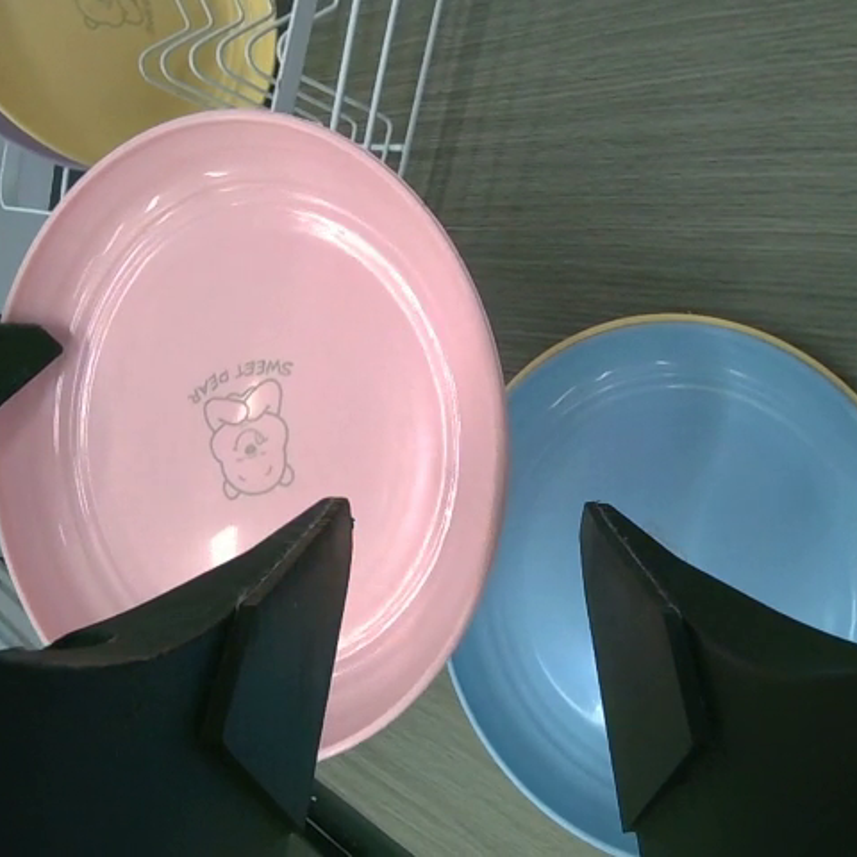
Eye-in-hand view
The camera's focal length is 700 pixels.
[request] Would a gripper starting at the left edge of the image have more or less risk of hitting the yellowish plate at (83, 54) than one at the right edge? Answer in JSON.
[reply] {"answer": "more"}
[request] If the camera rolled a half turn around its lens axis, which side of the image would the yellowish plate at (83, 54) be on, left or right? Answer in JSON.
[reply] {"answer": "right"}
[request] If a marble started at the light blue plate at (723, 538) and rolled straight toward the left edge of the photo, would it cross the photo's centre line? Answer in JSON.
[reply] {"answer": "yes"}
